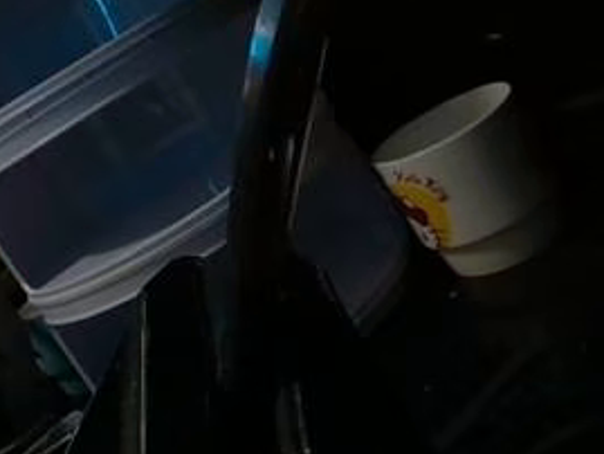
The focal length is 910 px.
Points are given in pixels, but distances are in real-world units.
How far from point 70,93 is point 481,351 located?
9.86 inches

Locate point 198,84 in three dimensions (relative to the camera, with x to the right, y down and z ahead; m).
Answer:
(-0.059, -0.081, 0.502)

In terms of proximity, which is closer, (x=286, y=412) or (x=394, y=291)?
(x=286, y=412)

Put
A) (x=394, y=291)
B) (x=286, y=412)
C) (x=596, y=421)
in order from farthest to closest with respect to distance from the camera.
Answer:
(x=394, y=291) > (x=596, y=421) > (x=286, y=412)

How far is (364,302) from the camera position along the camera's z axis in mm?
551

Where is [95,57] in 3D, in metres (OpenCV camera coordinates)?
(-0.112, -0.092, 0.471)

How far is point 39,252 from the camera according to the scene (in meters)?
0.508

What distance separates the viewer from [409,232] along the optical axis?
1.916 feet

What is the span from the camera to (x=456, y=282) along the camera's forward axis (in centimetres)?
56.0

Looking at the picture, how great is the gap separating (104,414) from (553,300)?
429mm

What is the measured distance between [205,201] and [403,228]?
0.136 m

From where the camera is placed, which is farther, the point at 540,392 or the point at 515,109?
the point at 515,109

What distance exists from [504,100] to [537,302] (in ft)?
0.360

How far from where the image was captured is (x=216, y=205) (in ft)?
1.635

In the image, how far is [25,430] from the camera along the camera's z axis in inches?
24.32

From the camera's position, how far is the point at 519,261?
53.2 cm

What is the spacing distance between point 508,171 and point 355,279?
10.7cm

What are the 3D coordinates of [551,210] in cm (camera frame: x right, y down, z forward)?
(13.5, -1.1, 52.8)

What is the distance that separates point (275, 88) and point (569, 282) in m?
0.430

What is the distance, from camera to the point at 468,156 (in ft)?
1.663

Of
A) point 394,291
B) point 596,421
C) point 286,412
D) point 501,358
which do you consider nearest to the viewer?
point 286,412

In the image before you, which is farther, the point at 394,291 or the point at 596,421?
the point at 394,291

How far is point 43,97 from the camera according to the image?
46.7 centimetres
